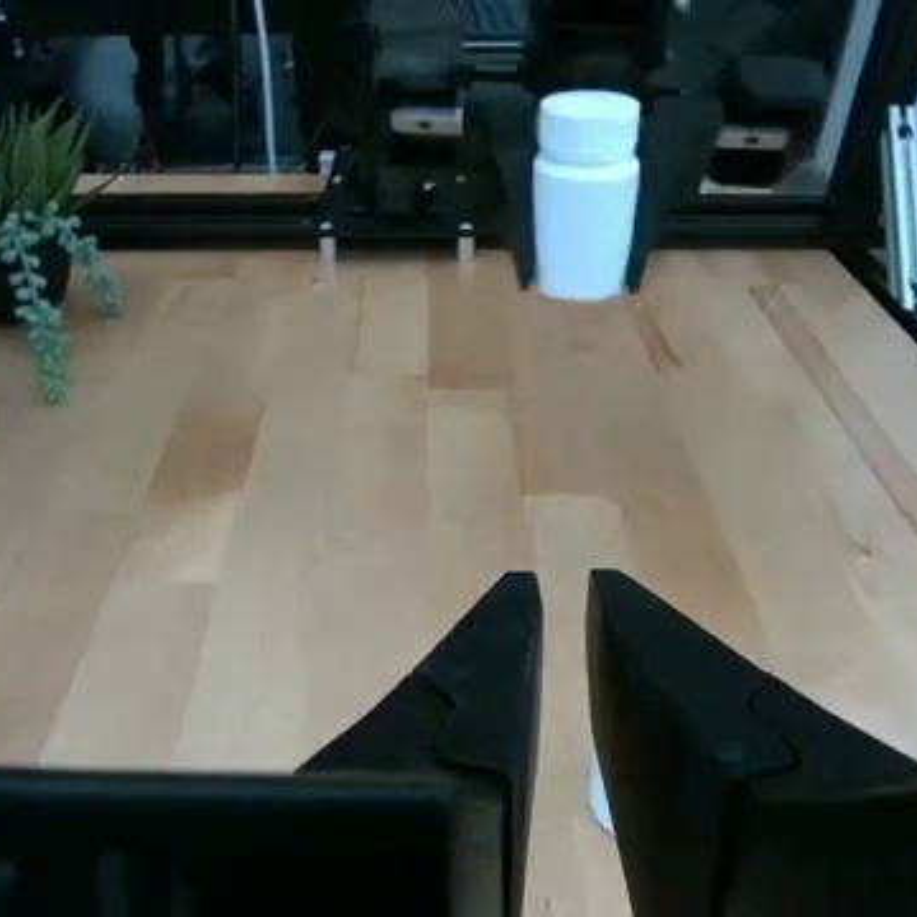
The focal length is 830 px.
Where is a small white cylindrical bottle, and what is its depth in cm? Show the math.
Location: (589, 118)
Endpoints: (581, 299), (588, 91)
Span in pixels = √((588 - 581)² + (299 - 91)²) = 208 px
Actual span ≈ 7.5 cm
Depth = focal length × actual span / span in pixels = 830 × 7.5 / 208 = 29.9 cm
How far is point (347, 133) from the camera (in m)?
0.590
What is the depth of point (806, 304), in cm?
58.1
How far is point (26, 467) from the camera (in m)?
0.420
